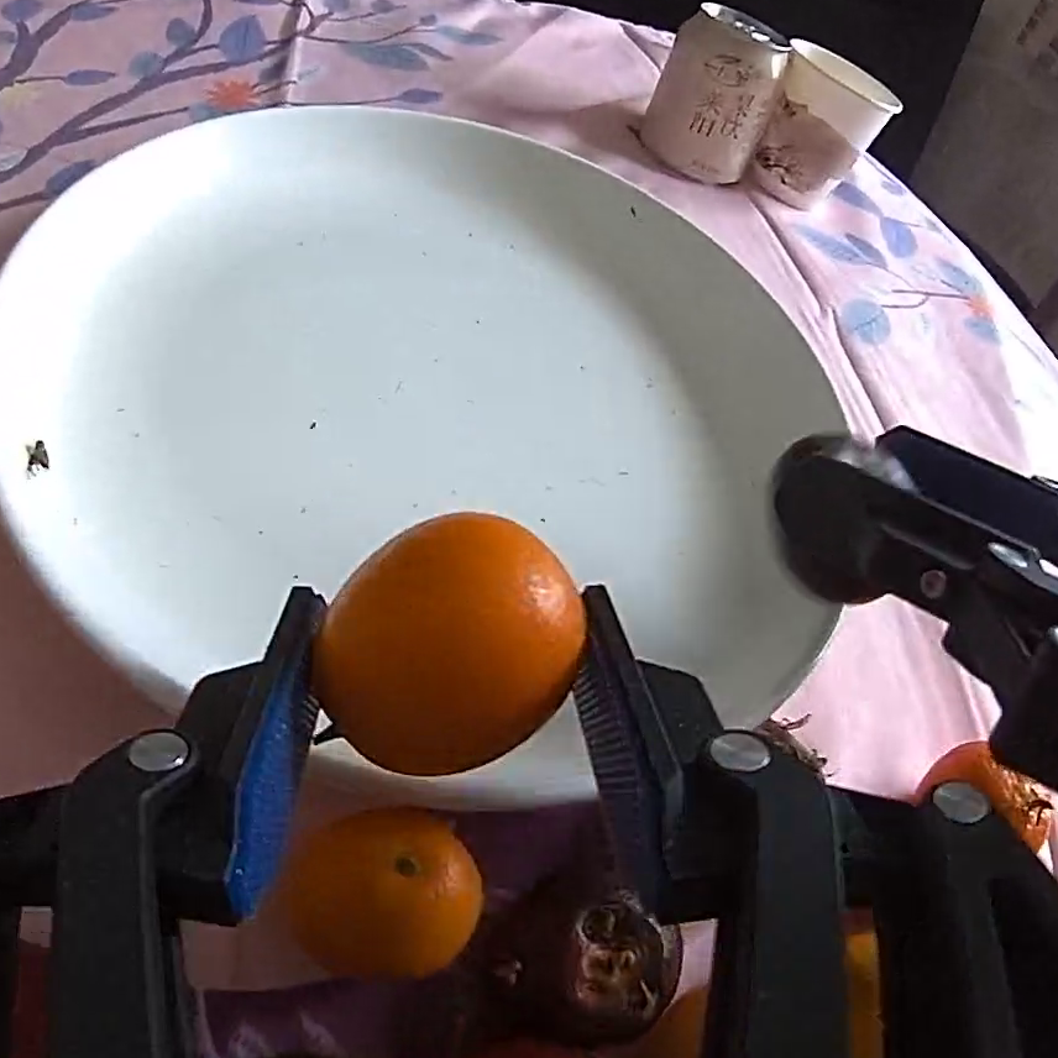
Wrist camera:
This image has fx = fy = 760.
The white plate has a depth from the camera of 0.228 m.
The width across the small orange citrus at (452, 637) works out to 0.039 m.
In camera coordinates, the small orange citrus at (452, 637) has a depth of 0.096 m.
